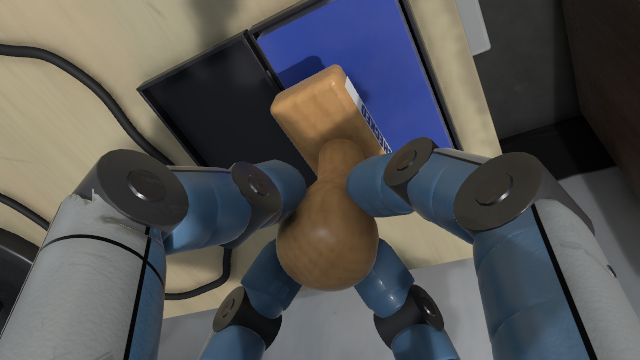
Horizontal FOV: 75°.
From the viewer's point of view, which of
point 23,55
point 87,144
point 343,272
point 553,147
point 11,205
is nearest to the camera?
point 343,272

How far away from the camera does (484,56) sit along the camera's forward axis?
0.958 m

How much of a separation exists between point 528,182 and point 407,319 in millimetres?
72

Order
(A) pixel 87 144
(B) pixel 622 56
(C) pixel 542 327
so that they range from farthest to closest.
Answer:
(B) pixel 622 56
(A) pixel 87 144
(C) pixel 542 327

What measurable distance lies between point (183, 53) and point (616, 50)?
0.684 meters

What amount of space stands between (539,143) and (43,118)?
1025 millimetres

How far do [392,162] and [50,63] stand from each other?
0.715ft

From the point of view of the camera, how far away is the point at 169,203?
0.075 meters

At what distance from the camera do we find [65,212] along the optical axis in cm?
6.5

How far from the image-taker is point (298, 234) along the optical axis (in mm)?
116

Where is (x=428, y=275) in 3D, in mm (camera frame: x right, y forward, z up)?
(225, 867, -198)

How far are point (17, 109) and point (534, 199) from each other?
29.6 centimetres

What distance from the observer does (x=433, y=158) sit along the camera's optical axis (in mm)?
97

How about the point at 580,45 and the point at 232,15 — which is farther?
the point at 580,45

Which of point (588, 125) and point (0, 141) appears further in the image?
point (588, 125)

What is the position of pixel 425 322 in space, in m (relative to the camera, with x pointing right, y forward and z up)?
(0.032, 0.125, -0.043)

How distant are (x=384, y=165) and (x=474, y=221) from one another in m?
0.043

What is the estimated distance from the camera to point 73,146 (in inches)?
10.65

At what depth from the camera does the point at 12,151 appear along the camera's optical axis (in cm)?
28.2

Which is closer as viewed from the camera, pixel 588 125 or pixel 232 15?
pixel 232 15

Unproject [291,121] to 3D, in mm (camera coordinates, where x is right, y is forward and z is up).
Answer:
(-11, 156, 22)

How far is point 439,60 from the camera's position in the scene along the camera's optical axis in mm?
200

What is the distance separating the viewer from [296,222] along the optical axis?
0.118m
